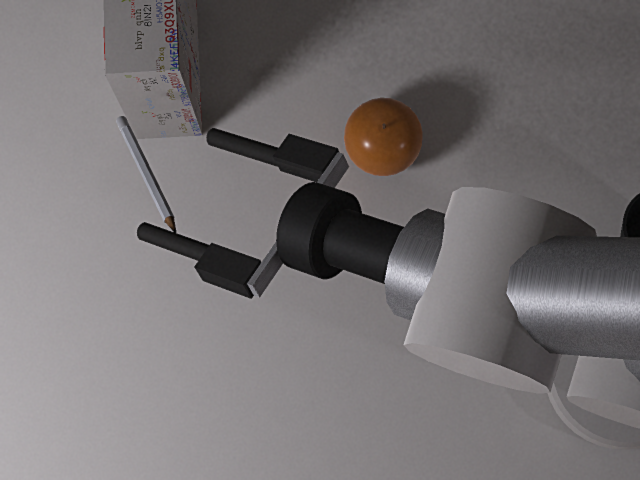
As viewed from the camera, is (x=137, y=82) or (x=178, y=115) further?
(x=178, y=115)

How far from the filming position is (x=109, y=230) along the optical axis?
1.57 meters

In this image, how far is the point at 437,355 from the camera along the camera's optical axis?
3.869 ft

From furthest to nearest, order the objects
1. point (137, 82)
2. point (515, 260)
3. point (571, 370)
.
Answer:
point (571, 370), point (137, 82), point (515, 260)

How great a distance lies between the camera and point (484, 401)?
1534mm

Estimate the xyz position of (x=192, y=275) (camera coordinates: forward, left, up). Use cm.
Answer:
(156.2, 11.6, -3.2)

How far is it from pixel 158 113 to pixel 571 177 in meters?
0.38

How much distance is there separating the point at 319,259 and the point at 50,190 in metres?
0.41

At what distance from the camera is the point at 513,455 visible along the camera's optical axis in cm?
152.5

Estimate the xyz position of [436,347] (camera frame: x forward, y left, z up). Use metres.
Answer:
(1.144, -0.078, -0.072)

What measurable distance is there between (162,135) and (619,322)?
61.4 cm

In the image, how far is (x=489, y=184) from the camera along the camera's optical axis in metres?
1.57

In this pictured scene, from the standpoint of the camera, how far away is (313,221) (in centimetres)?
123.9

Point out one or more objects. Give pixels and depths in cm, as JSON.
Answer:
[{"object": "pencil", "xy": [146, 172], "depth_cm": 136.0}]

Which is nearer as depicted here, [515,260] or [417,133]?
[515,260]

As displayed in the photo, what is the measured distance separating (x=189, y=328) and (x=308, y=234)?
0.34 metres

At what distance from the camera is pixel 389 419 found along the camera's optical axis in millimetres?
1533

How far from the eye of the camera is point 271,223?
5.150 feet
